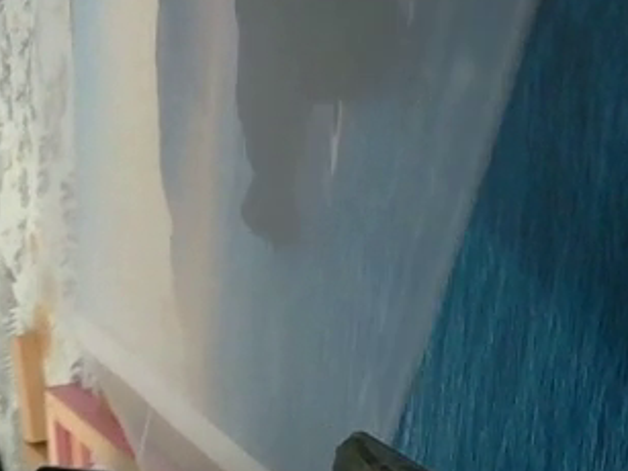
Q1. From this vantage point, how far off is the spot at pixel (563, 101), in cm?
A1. Depth: 22 centimetres.

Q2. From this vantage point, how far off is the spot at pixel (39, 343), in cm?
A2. Depth: 59 centimetres.

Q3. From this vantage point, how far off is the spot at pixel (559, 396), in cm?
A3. Depth: 22 centimetres.

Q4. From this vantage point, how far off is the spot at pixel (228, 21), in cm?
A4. Depth: 33 centimetres.

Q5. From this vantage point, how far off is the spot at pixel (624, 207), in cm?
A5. Depth: 21 centimetres.

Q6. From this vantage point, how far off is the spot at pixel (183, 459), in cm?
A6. Depth: 40 centimetres.

